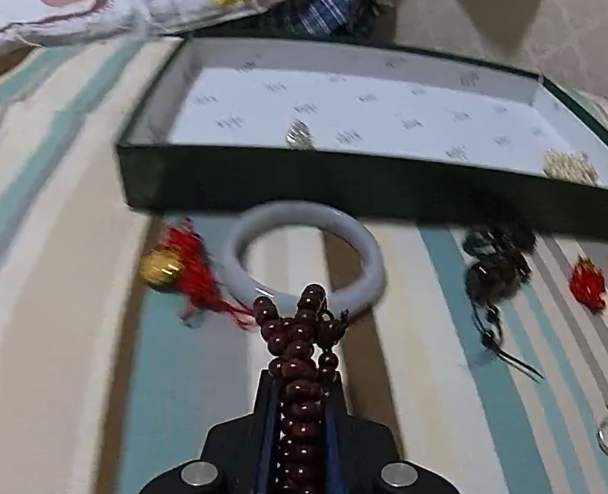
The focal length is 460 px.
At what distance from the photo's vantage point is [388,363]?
0.16 m

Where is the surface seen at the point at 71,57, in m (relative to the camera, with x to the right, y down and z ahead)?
(-0.238, -0.199, 0.401)

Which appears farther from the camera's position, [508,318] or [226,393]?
[508,318]

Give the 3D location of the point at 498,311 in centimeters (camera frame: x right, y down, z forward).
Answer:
(8.3, 2.7, 18.2)

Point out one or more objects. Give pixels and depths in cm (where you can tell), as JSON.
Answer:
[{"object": "pale jade bangle", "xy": [305, 270]}, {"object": "dark red bead strand", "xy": [305, 427]}, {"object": "black corded pendant", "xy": [495, 270], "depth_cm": 19.2}, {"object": "gold ball", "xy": [161, 268], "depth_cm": 17.8}, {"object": "small red charm", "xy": [586, 285], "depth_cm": 19.5}, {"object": "green tray", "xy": [377, 190], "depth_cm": 21.7}]

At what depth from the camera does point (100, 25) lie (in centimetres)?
57.2

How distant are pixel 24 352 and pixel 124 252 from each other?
0.211 feet

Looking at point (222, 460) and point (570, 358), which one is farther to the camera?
point (570, 358)

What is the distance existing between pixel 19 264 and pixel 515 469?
0.719 ft

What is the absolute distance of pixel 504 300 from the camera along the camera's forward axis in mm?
194

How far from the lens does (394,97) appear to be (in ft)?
1.17

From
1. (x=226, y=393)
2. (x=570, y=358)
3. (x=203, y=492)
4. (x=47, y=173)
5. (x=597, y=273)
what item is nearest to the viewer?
(x=203, y=492)

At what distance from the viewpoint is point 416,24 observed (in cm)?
101.0

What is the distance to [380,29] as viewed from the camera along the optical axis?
3.535ft

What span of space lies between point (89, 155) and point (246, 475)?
0.23 m

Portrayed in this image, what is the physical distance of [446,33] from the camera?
0.97m

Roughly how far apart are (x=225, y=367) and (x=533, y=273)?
6.19 inches

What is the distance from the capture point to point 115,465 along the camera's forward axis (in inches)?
4.78
